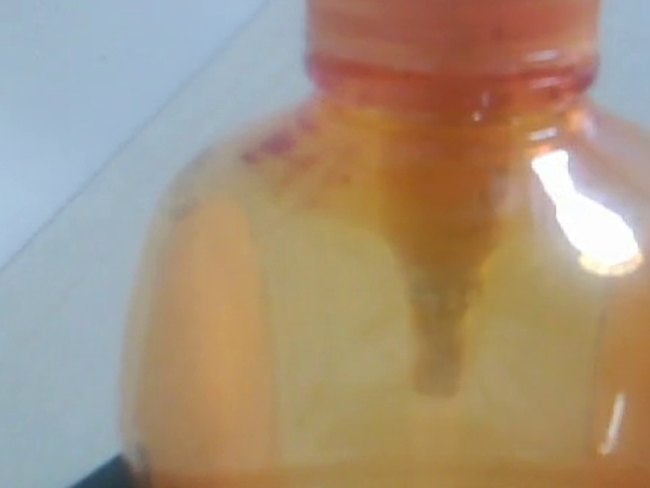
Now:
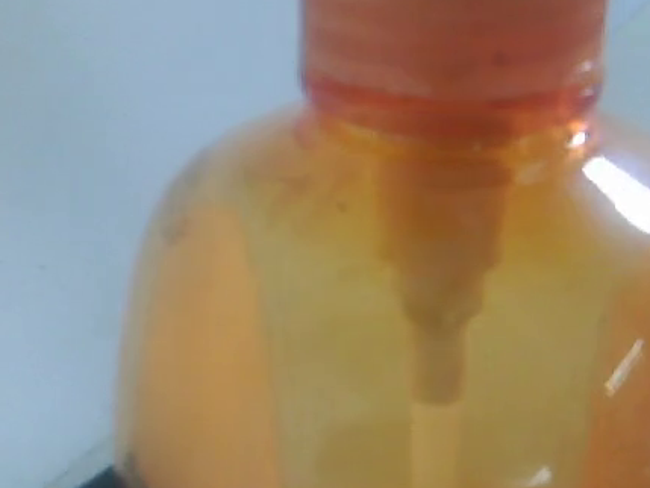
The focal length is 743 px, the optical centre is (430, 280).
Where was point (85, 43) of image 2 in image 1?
out of view
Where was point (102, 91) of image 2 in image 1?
out of view
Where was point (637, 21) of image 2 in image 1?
out of view
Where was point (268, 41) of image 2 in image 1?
out of view
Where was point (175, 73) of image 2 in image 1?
out of view
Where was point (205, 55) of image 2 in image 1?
out of view
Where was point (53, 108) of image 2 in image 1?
out of view
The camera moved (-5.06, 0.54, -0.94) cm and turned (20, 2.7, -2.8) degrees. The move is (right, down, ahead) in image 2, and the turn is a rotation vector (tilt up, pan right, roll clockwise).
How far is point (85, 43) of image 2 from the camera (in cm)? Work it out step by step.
Same point in image 1: out of view, so can't triangulate
Depth by eye ≈ 36.5 cm
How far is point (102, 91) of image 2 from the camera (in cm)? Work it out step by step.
Same point in image 1: out of view, so can't triangulate
Depth by eye ≈ 37.7 cm
